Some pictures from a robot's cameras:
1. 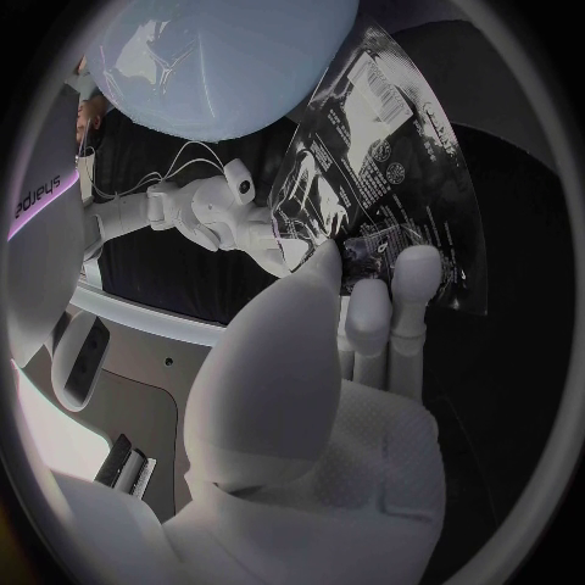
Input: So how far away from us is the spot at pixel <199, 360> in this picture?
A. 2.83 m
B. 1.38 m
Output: B.
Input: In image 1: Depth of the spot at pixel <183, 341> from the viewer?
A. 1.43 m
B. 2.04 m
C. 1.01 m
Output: A.
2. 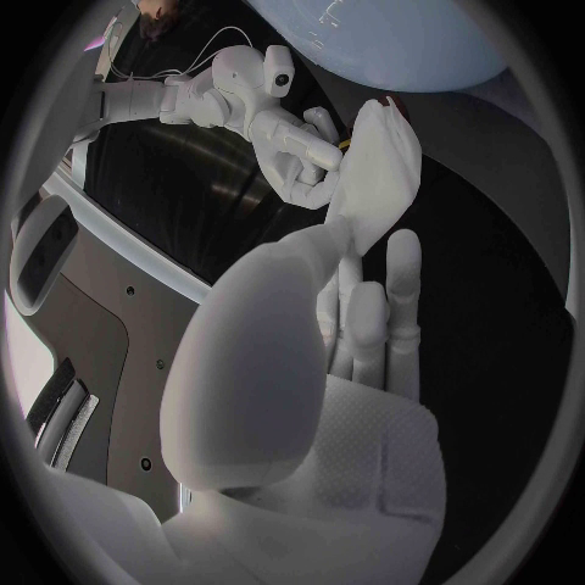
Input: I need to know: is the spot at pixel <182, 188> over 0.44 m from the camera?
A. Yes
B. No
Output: A.
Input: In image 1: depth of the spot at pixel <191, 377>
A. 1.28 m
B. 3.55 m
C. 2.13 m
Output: A.
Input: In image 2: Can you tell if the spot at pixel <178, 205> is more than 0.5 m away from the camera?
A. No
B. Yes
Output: B.
